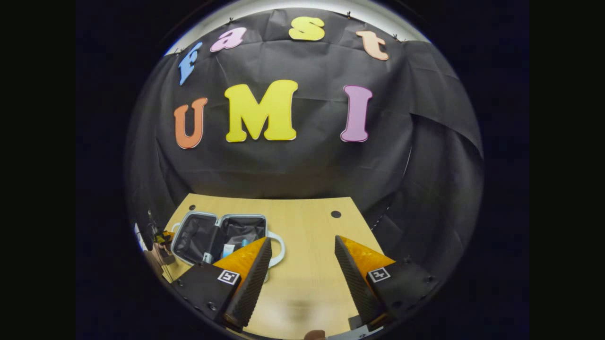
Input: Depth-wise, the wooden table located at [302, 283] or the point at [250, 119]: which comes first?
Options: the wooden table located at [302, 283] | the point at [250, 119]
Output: the wooden table located at [302, 283]
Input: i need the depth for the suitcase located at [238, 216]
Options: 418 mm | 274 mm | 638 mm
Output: 638 mm
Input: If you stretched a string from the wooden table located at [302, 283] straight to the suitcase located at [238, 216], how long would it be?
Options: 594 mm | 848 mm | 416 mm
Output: 416 mm
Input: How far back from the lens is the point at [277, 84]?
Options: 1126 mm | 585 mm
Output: 585 mm
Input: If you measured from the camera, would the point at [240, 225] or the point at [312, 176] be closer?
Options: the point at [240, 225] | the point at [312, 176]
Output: the point at [240, 225]
